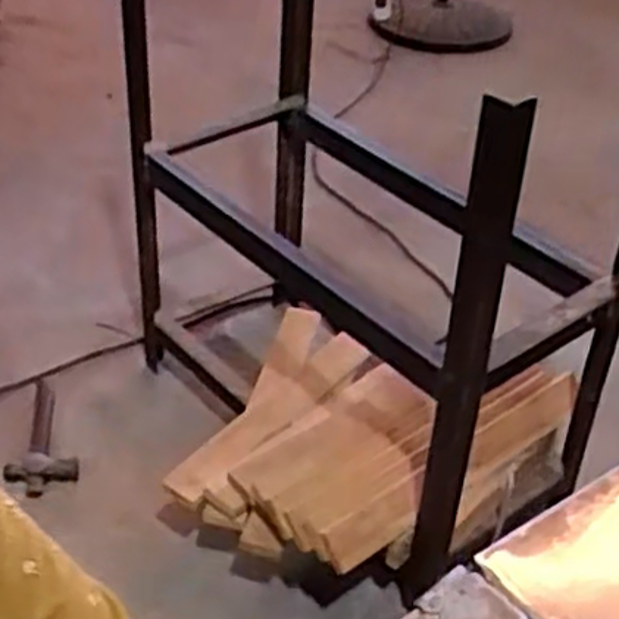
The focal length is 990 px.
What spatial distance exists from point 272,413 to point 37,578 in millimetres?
1115

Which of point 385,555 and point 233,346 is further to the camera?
point 233,346

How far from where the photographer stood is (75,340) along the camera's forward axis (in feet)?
6.080

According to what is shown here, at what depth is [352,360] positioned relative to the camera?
163.1 cm

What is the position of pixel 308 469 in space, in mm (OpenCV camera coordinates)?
(-2, 217, 1335)

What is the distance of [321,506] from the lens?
1293 mm

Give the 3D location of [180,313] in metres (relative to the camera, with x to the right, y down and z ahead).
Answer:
(-0.224, 0.008, 1.721)

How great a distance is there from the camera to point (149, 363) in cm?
182.6

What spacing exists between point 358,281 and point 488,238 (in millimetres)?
1234

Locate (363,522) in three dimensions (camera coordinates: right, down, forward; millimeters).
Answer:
(70, 274, 1267)

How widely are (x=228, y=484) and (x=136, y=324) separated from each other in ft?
1.913

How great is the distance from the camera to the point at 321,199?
7.494ft

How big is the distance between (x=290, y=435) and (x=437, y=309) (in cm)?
87.3

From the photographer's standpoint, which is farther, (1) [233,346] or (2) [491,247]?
(1) [233,346]

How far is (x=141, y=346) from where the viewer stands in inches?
70.96

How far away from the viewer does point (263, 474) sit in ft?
4.512

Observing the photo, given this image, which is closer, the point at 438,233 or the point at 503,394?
the point at 503,394

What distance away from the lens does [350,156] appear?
1658 mm

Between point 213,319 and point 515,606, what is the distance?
4.531 ft

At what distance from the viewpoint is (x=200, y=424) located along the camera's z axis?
5.935 ft

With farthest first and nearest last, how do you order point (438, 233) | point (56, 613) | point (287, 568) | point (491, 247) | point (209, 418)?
point (438, 233)
point (209, 418)
point (287, 568)
point (491, 247)
point (56, 613)

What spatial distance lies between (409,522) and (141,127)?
27.70 inches

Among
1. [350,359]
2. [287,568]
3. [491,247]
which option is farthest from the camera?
[350,359]
